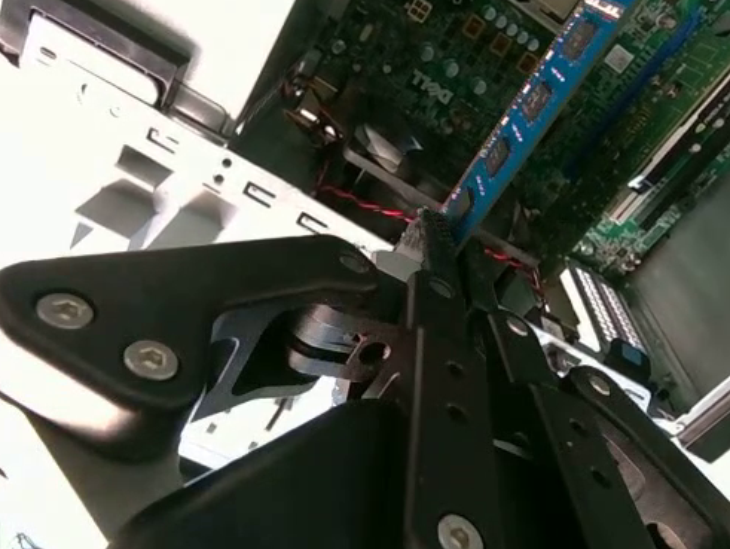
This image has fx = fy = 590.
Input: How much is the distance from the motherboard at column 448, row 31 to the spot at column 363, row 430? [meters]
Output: 0.290
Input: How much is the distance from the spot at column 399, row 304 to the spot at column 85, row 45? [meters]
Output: 0.147
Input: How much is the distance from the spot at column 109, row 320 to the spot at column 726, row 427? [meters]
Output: 0.263
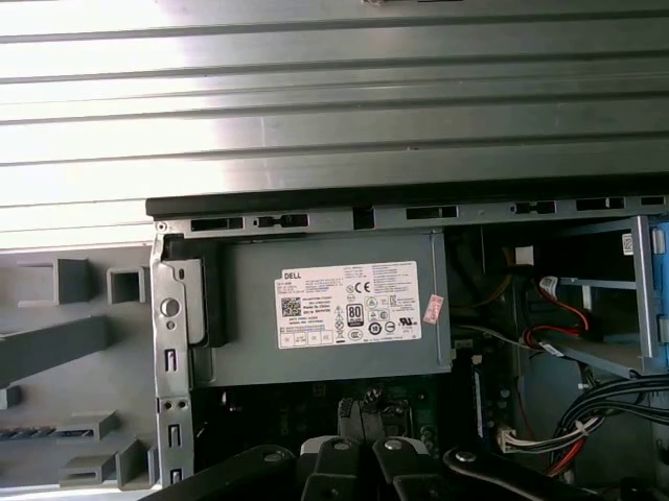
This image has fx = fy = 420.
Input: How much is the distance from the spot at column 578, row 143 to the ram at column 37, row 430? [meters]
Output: 0.560
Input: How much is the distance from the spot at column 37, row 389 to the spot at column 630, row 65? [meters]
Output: 0.629
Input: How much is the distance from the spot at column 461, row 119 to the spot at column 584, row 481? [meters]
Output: 0.359
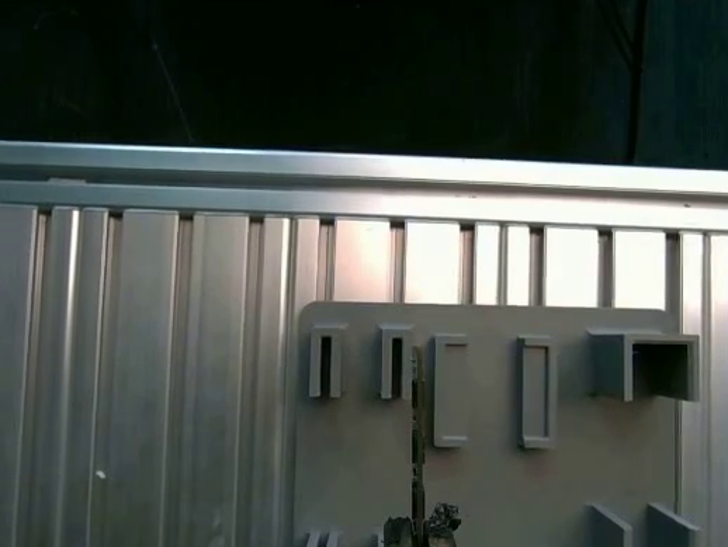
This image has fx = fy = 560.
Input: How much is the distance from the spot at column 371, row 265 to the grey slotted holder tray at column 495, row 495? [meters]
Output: 0.143
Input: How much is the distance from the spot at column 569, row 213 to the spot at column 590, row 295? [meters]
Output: 0.049
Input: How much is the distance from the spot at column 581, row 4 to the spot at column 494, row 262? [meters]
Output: 1.086
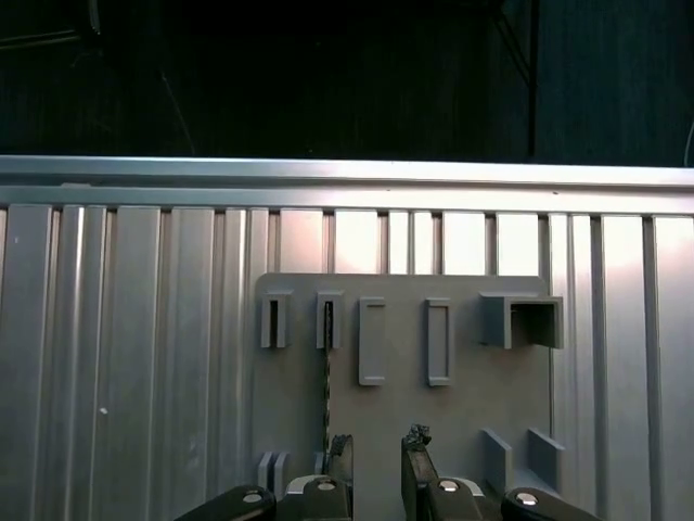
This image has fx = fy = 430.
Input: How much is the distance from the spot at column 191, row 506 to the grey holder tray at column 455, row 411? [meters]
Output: 0.197
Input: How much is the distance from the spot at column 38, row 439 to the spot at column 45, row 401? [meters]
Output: 0.027
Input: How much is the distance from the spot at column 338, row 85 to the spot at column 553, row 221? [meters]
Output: 0.938
